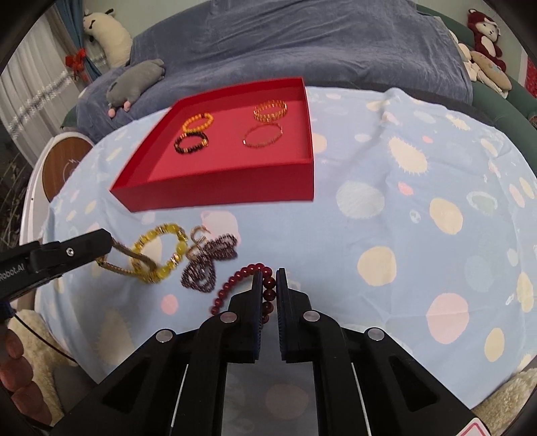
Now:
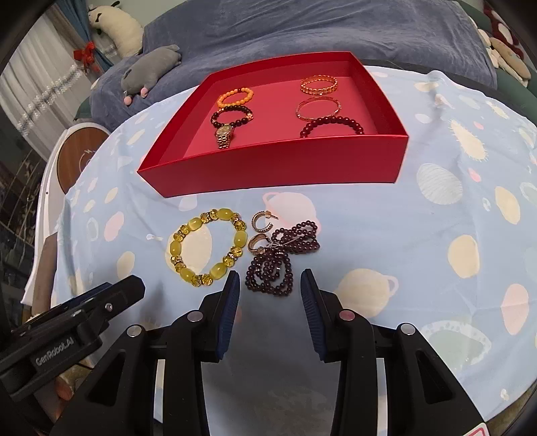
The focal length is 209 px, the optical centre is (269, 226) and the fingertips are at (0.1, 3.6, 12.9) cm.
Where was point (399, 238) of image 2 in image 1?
[308, 249]
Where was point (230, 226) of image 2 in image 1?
[175, 238]
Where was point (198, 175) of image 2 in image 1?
[158, 195]
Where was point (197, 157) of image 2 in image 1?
[157, 181]
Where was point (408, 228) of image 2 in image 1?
[318, 241]
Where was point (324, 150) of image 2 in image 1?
[254, 175]
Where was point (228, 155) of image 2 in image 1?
[180, 179]
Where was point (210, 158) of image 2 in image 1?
[167, 182]
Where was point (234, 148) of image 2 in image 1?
[184, 174]
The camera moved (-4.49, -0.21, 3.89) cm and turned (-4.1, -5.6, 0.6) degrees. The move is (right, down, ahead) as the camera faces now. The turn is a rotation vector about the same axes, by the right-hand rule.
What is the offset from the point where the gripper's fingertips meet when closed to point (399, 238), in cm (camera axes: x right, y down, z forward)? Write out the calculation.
Match in image 1: (308, 249)
Lens distortion: too large to triangulate
Estimated depth ≈ 12.8 cm
Right of the camera ≈ 9.3 cm
Down from the camera ≈ 0.9 cm
From the fingertips = (right, down, depth) − fingertips = (9.3, 0.9, 12.8) − (0.1, 3.6, 12.9) = (9.2, -2.7, -0.1) cm
Would the fingertips close on that exact spot? no
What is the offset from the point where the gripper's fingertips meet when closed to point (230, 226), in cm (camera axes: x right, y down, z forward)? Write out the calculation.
Match in image 1: (175, 238)
Lens distortion: too large to triangulate
Estimated depth ≈ 17.2 cm
Right of the camera = (x − centre x) × depth ÷ focal length = (230 − 269) × 17.2 ÷ 209 = -3.2 cm
Down from the camera = (y − centre y) × depth ÷ focal length = (226 − 226) × 17.2 ÷ 209 = 0.0 cm
From the fingertips = (right, down, depth) − fingertips = (-3.2, 0.0, 17.2) − (0.1, 3.6, 12.9) = (-3.3, -3.6, 4.3) cm
Would the fingertips close on that exact spot? no
